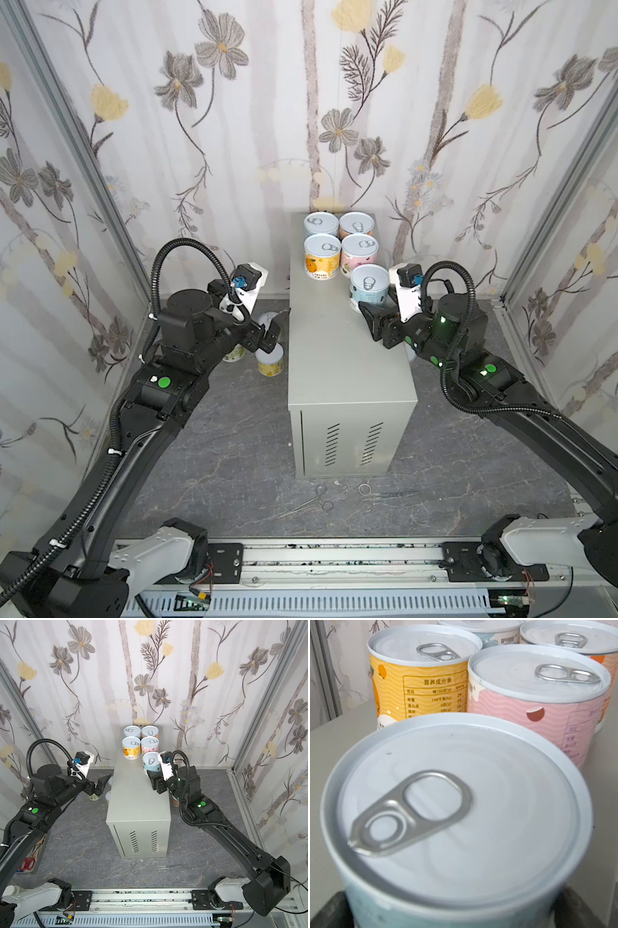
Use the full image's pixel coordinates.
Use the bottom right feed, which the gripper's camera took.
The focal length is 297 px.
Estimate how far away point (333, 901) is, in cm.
8.6
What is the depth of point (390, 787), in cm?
8.7
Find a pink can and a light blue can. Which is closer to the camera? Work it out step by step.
Pink can: pixel (534, 700), depth ≈ 13.5 cm
Light blue can: pixel (454, 833), depth ≈ 7.5 cm
Comparison: 7.5 < 13.5
Answer: light blue can
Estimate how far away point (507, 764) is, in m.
0.095
